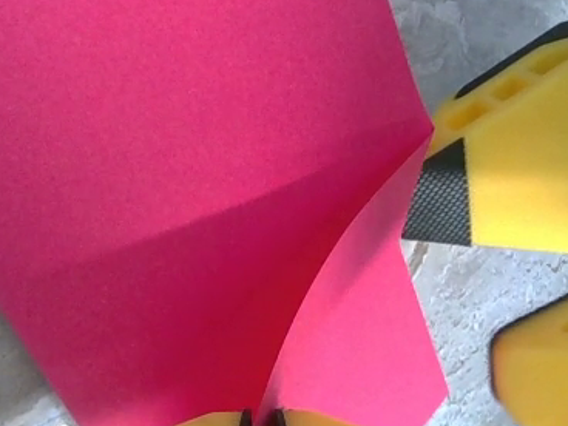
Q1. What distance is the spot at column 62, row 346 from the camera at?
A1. 10.3 cm or so.

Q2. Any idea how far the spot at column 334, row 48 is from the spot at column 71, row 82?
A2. Roughly 6.3 cm.

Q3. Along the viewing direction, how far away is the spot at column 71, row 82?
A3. It's 10.0 cm away.

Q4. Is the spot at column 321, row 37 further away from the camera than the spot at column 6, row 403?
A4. Yes

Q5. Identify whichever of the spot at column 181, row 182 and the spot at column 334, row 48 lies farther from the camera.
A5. The spot at column 334, row 48.

